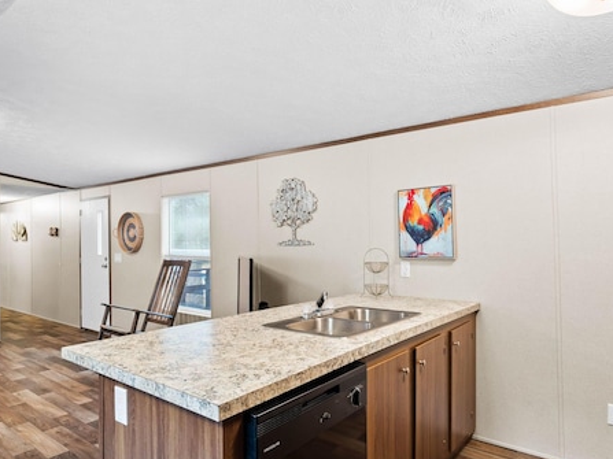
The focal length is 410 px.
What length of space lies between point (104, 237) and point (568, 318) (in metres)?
5.47

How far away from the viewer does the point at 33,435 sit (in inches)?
102

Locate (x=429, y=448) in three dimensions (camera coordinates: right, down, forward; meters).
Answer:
(0.63, 1.12, 2.07)

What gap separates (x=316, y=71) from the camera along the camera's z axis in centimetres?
232

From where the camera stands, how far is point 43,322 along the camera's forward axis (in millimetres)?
6410

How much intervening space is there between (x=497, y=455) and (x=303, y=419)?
198 cm

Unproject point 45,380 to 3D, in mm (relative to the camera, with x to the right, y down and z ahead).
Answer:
(-2440, 1415, 3665)

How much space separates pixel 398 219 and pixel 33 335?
534 cm

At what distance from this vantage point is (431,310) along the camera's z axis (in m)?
2.41

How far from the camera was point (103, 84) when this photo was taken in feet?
8.20

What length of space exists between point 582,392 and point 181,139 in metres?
3.41

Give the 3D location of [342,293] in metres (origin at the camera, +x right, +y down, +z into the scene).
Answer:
(0.29, 0.55, 3.43)

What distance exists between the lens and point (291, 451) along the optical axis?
114cm

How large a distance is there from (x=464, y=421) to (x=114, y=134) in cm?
346

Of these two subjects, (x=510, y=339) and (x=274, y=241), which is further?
(x=274, y=241)

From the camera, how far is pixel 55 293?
6.44 m

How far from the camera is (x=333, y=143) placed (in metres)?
3.54

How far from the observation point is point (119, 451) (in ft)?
4.16

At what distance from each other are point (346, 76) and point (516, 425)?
2.39m

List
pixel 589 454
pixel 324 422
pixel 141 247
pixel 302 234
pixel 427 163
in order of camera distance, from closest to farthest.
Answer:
pixel 324 422, pixel 589 454, pixel 427 163, pixel 302 234, pixel 141 247

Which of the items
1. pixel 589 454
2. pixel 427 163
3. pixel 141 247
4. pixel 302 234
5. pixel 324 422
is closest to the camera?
pixel 324 422

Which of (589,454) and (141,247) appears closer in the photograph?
(589,454)

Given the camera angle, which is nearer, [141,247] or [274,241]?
[274,241]
